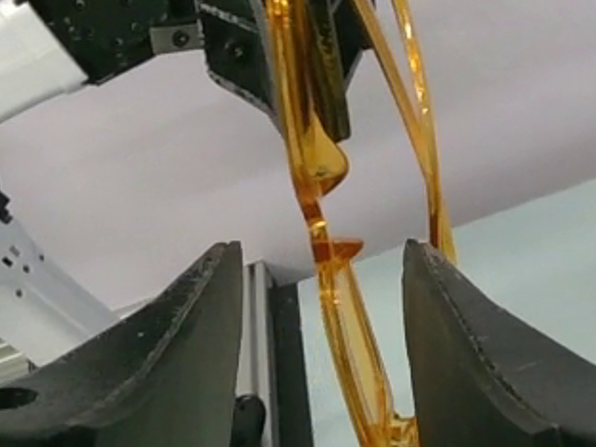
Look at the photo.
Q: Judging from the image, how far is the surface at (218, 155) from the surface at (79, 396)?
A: From the surface at (218, 155) to the surface at (79, 396) it is 772 mm.
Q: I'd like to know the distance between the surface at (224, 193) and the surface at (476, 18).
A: As the crow flies, the surface at (224, 193) to the surface at (476, 18) is 343 mm.
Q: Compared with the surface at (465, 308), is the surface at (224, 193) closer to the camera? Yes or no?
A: no
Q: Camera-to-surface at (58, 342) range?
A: The distance between the camera and the surface at (58, 342) comes out to 535 mm.
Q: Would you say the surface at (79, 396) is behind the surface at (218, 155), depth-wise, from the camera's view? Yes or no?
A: no
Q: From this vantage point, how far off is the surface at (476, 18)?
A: The range from the camera to the surface at (476, 18) is 758 mm.
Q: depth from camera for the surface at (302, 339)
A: Measured from the camera, the surface at (302, 339) is 820 mm away.
